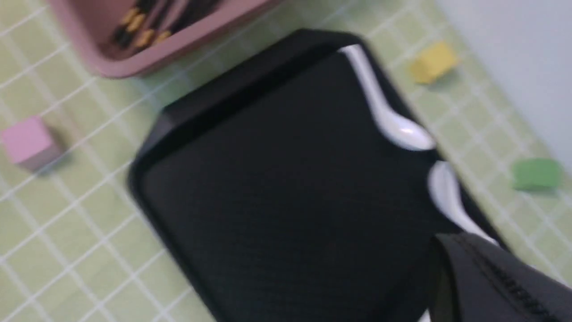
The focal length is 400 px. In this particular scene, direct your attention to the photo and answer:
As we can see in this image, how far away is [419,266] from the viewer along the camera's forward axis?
0.47 m

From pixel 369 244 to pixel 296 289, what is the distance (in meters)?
0.10

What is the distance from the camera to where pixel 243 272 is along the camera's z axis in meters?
0.44

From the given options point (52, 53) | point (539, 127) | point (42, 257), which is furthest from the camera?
point (539, 127)

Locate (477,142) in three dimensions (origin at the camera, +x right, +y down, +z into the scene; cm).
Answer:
(23.0, -3.3, 51.3)

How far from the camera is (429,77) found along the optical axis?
0.48 meters

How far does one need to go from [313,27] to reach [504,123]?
0.901 feet

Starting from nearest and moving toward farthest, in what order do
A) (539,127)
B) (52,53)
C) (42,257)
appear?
(42,257)
(52,53)
(539,127)

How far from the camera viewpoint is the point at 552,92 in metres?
0.47

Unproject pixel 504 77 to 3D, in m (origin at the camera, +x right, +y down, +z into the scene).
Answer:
(0.260, -0.112, 0.503)

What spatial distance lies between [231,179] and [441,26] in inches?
13.43

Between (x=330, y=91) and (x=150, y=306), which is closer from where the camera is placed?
(x=150, y=306)

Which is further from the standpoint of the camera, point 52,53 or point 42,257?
point 52,53

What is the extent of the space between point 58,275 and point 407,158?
0.40m

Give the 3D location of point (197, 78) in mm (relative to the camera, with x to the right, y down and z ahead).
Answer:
(-115, -107, 481)

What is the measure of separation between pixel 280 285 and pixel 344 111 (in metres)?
0.22

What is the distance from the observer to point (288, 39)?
47.7 centimetres

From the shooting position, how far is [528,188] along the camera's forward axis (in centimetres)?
49.8

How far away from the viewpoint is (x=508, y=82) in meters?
0.51

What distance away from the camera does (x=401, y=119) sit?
0.48 m

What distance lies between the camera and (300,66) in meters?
0.49

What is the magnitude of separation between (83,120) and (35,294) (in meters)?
0.19

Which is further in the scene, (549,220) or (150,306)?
(549,220)
